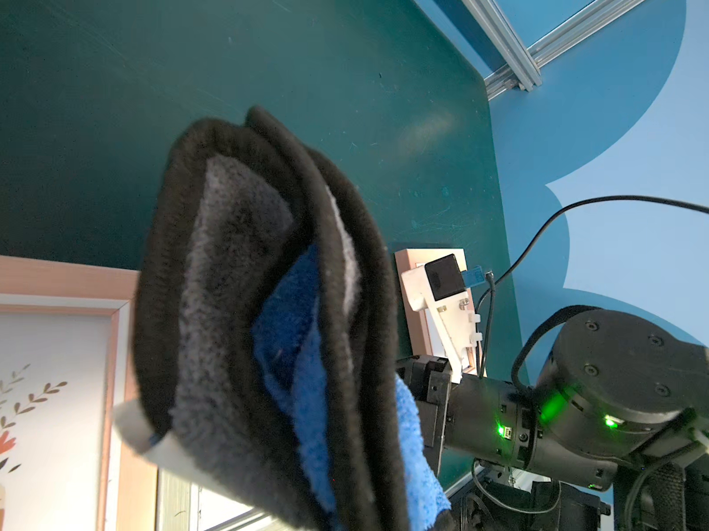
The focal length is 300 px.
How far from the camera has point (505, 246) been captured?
573 mm

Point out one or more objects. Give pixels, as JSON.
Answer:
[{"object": "cloth", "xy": [274, 321]}]

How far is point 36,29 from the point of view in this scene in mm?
190

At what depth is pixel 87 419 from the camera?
0.17 metres

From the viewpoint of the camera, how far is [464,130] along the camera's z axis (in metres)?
0.53

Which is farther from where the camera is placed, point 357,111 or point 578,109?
point 578,109

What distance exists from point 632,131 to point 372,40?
1.516 ft

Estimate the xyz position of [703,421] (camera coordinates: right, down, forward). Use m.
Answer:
(0.159, 0.066, 0.122)

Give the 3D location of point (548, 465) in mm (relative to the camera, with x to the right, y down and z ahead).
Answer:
(122, 118, 175)

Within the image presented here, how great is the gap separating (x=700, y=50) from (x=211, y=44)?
2.249ft

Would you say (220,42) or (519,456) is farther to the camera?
(220,42)

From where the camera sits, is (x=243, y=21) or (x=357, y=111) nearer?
(x=243, y=21)

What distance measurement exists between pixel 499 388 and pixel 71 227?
0.29 meters

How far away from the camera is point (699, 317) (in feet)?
1.36

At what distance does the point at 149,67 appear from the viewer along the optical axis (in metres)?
0.22

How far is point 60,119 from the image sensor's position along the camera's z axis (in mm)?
190

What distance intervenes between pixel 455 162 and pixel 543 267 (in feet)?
0.88

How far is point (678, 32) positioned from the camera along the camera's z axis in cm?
44.8
